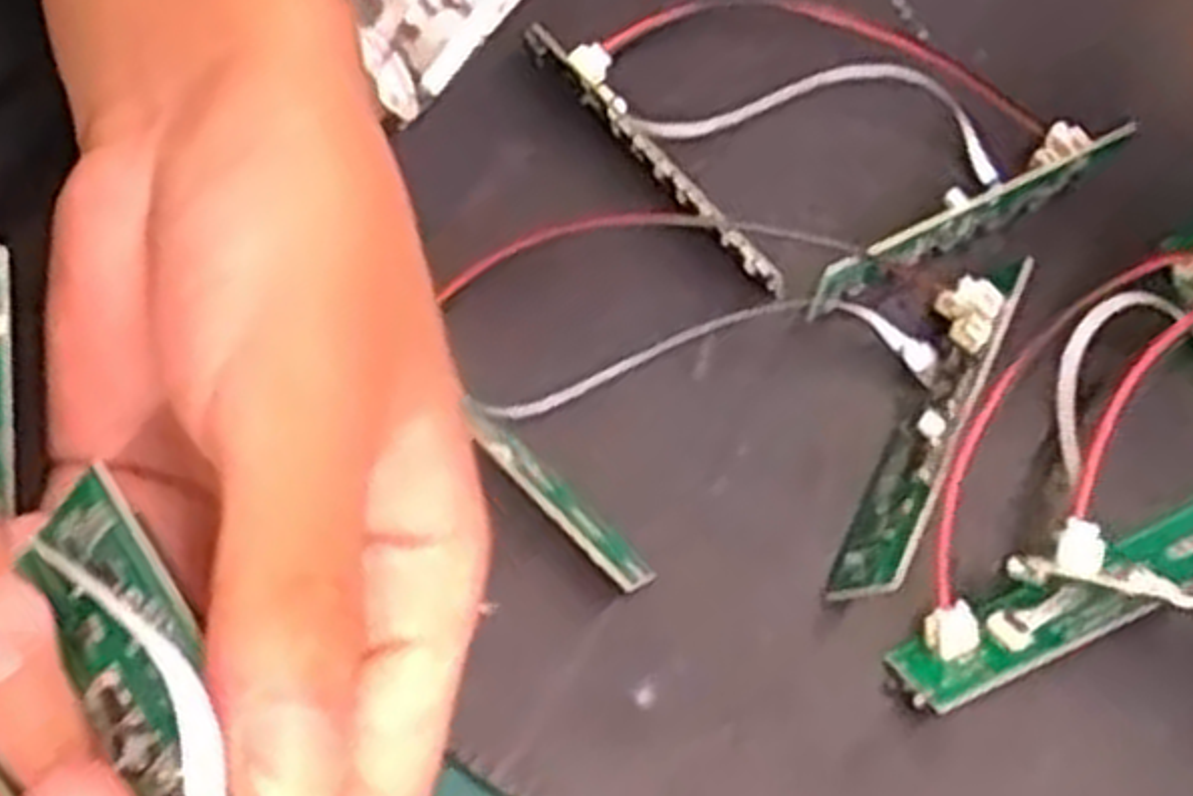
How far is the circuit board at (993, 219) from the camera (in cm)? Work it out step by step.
Endpoints: (813, 292), (1128, 139)
Physical span ≈ 7.6 cm
Apparent span = √((1128 − 813)² + (292 − 139)²) = 350 px
Focal length ≈ 1580 px
Depth = focal length × physical span / apparent span = 1580 × 7.6 / 350 = 34.3 cm
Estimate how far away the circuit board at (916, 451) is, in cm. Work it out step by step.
Endpoints: (991, 271), (860, 599)
Physical span ≈ 7.2 cm
Apparent span = √((991 − 860)² + (599 − 271)²) = 353 px
Depth = focal length × physical span / apparent span = 1580 × 7.2 / 353 = 32.2 cm
